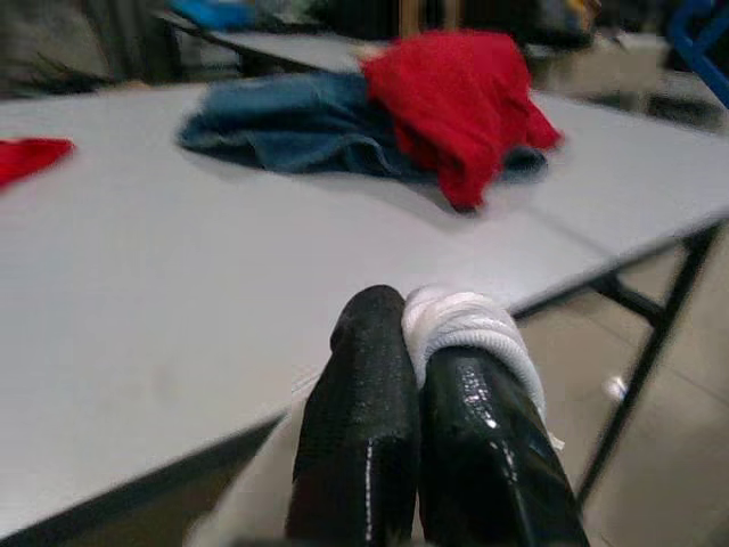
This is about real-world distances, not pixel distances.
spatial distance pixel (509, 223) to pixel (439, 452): 12.9 inches
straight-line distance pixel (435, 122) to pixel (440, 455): 14.0 inches
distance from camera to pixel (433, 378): 2.6 inches
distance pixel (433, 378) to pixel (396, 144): 14.7 inches
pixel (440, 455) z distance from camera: 2.4 inches
